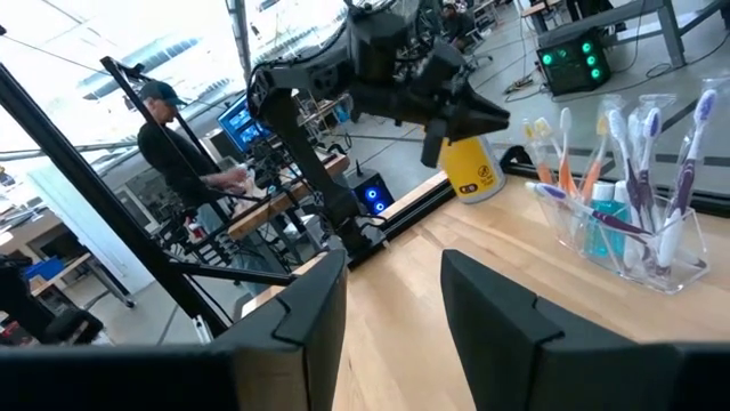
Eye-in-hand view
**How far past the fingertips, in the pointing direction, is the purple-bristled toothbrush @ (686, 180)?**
255mm from the fingertips.

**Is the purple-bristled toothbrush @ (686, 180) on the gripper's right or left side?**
Pretty sure it's right.

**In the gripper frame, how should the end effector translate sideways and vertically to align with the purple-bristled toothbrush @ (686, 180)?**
Go 311mm to the right and 53mm down.

